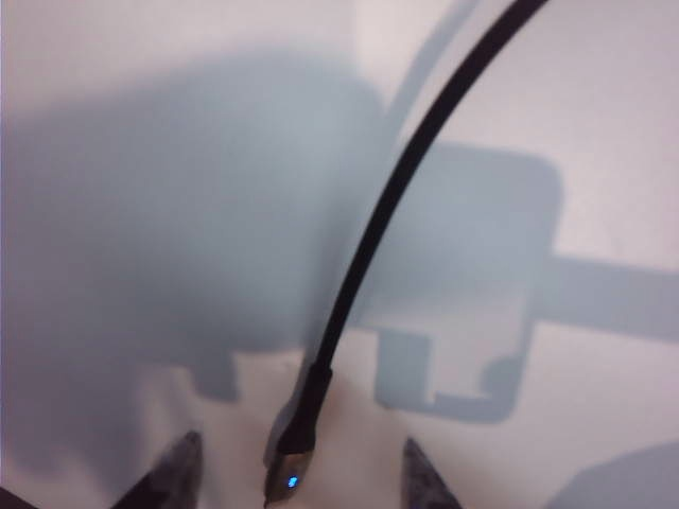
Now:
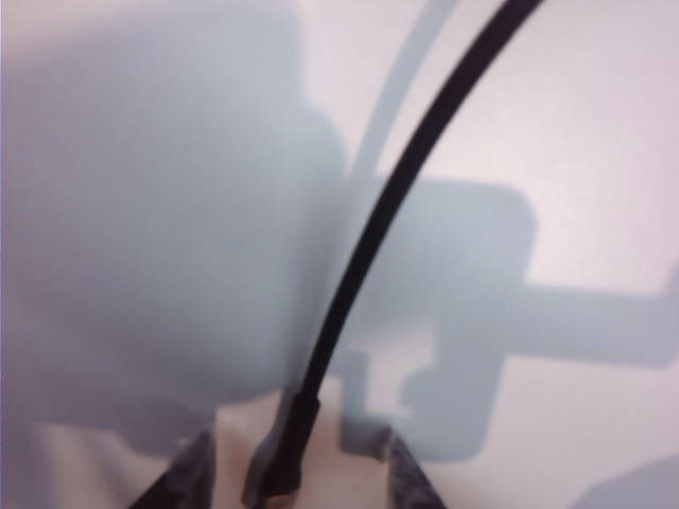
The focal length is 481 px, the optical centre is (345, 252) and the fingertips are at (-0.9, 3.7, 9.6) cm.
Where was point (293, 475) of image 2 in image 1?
[309, 435]
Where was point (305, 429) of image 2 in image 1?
[319, 393]
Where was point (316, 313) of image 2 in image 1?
[336, 285]
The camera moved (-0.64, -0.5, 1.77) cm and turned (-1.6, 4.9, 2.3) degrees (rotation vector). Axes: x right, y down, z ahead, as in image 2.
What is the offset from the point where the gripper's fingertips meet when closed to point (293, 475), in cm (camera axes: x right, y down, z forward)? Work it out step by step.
In image 1: (309, 435)
Lens distortion: small
With the camera's turn undone = (309, 435) rotated by (1.6, -4.9, -2.3) degrees = (275, 424)
Shift in y = 424 − 475 = -51 px
Pixels from centre = 424 − 252 = 172 px
Depth = (focal length × move down − pixels from centre × move ahead) ÷ shift = (481 × (-0.5) − 172 × 1.77) ÷ (-51) = (-240.5 − 304.44) ÷ (-51) = -544.94 ÷ (-51) = 10.7 cm
Right of the camera = (x − centre x) × depth ÷ focal length = (293 − 345) × 10.7 ÷ 481 = -1.2 cm
Down from the camera = (y − centre y) × depth ÷ focal length = (475 − 252) × 10.7 ÷ 481 = 5.0 cm
From the fingertips = (right, down, depth) − fingertips = (-1.2, 5.0, 10.7) − (-0.9, 3.7, 9.6) = (-0.3, 1.3, 1.1) cm
Would closing now pinch that exact spot? maybe
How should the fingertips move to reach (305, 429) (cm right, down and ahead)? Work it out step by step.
In image 1: (319, 393)
Lens distortion: small
With the camera's turn undone = (319, 393) rotated by (1.6, -4.9, -2.3) degrees = (283, 381)
Shift in y = 381 − 429 = -48 px
Pixels from centre = 381 − 252 = 129 px
Depth = (focal length × move down − pixels from centre × move ahead) ÷ shift = (481 × (-0.5) − 129 × 1.77) ÷ (-48) = (-240.5 − 228.33) ÷ (-48) = -468.83 ÷ (-48) = 9.8 cm
Right of the camera = (x − centre x) × depth ÷ focal length = (305 − 345) × 9.8 ÷ 481 = -0.8 cm
Down from the camera = (y − centre y) × depth ÷ focal length = (429 − 252) × 9.8 ÷ 481 = 3.6 cm
From the fingertips = (right, down, depth) − fingertips = (-0.8, 3.6, 9.8) − (-0.9, 3.7, 9.6) = (0.1, -0.1, 0.2) cm
Would closing now pinch that exact spot? yes
